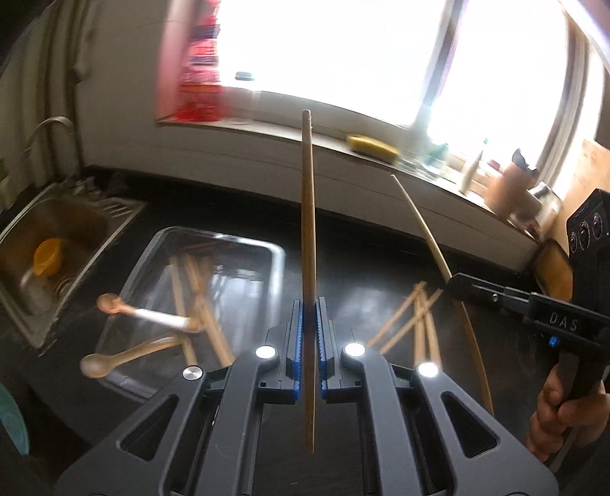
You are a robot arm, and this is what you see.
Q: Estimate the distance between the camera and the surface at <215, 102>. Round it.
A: About 39 centimetres
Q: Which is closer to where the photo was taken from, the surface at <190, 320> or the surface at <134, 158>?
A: The surface at <190, 320>
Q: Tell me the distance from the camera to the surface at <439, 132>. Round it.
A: About 40 centimetres
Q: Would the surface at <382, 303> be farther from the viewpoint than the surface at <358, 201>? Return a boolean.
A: False
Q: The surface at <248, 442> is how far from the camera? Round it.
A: About 5 centimetres
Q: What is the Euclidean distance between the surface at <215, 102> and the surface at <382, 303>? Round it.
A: About 51 centimetres
